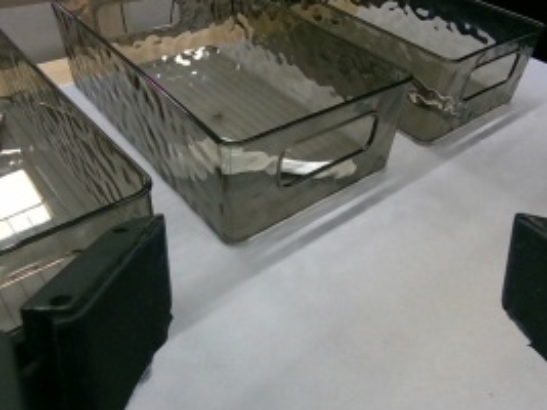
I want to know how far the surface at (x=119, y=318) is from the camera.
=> Roughly 8 centimeters.
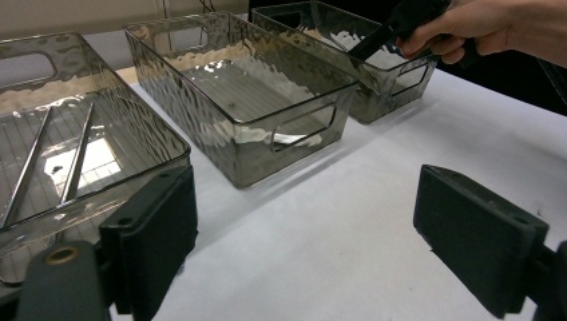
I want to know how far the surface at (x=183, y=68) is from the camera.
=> Roughly 44 centimeters.
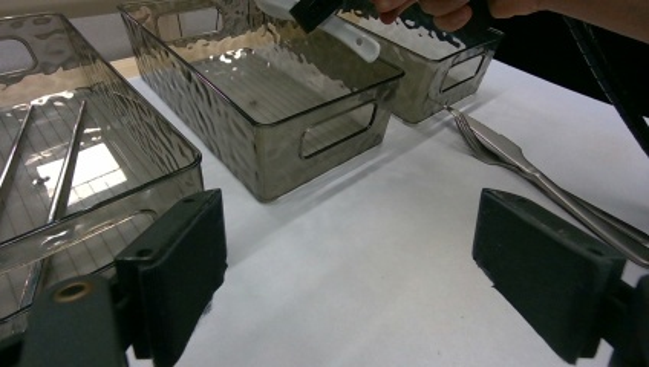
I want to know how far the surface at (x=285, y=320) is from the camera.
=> Roughly 20 centimeters.
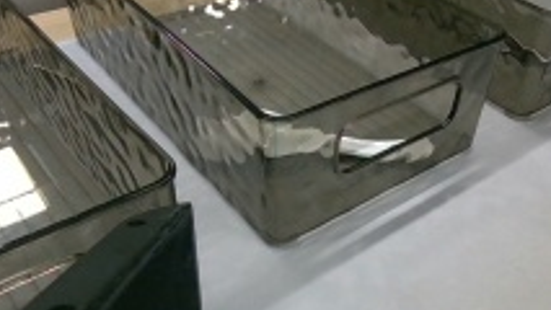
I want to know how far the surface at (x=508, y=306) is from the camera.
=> Roughly 24 centimeters.
